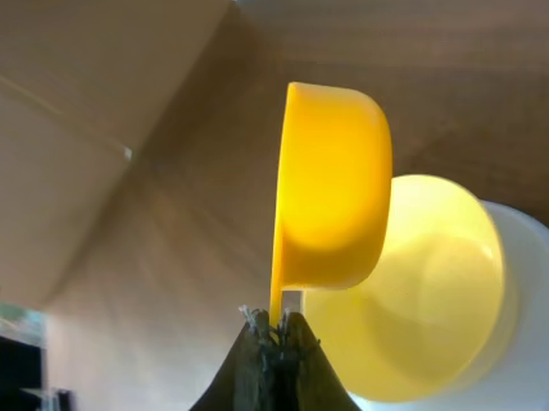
<question>In tool terms, how much left/right and up/down until the tool tip points at the scoop @ (332, 187)? [centimetres] Answer in a sentence.</question>
<answer>Depth aside, aligning with the scoop @ (332, 187) needs a move of 1.2 cm to the right and 2.8 cm up.</answer>
<question>what's the side-to-side gap from the fingers to the bowl @ (432, 284)
[centimetres] Answer in a sentence.</question>
<answer>The lateral shift required before the jaws line up with the bowl @ (432, 284) is 8.8 cm to the right.</answer>
<question>How far in front of the tool tip does the scoop @ (332, 187) sit along the tool axis, ignoring sideways offset? [centimetres] Answer in a sentence.</question>
<answer>The forward distance from the fingertips along the gripper's pointing direction to the scoop @ (332, 187) is 1.9 cm.</answer>
